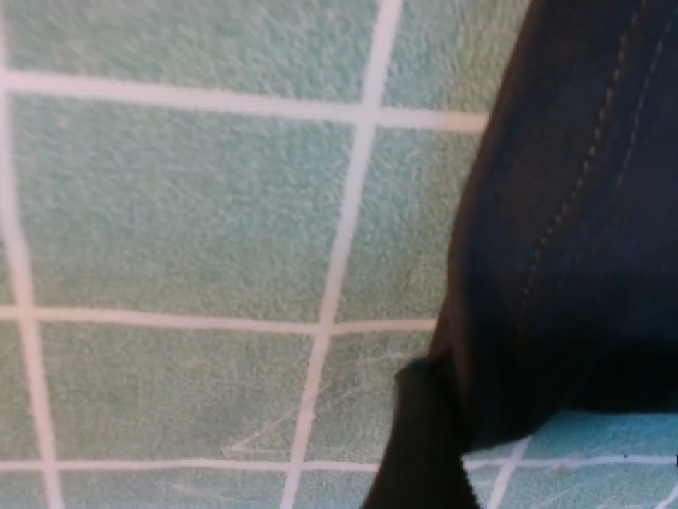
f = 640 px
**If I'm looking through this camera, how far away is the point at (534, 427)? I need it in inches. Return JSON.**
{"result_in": 5.0}

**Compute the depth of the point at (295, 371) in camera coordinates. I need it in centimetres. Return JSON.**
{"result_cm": 11.6}

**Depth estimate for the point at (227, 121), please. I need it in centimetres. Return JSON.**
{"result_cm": 8.5}

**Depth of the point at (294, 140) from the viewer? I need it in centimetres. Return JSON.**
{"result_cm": 8.8}

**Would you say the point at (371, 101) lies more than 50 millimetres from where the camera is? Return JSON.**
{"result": true}

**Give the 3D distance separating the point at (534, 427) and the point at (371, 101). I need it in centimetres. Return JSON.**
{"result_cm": 7.6}

